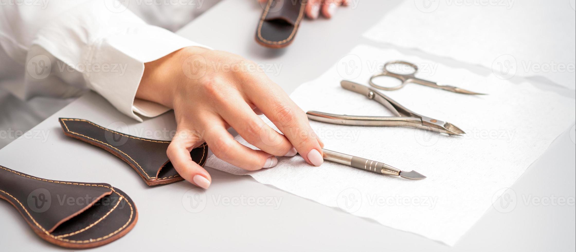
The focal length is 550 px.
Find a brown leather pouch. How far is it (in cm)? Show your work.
Position in the image: (132, 150)
Opposite edges: (60, 124), (203, 165)
Size in pixels = √((203 - 60)² + (165 - 124)²) = 149 px
True size ≈ 9.8 cm
Depth = focal length × true size / size in pixels = 550 × 9.8 / 149 = 36.2 cm
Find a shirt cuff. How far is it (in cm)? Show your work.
Position in the image: (132, 67)
Opposite edges: (110, 102), (159, 27)
Size in pixels = √((159 - 110)² + (102 - 27)²) = 90 px
True size ≈ 6.6 cm
Depth = focal length × true size / size in pixels = 550 × 6.6 / 90 = 40.3 cm
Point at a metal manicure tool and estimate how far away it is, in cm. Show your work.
Position in the image: (384, 120)
Opposite edges: (306, 113), (464, 132)
Size in pixels = √((464 - 306)² + (132 - 113)²) = 159 px
True size ≈ 11.0 cm
Depth = focal length × true size / size in pixels = 550 × 11.0 / 159 = 38.1 cm
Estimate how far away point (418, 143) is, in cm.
36.4
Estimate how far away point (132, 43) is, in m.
0.41
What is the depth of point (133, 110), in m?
0.40
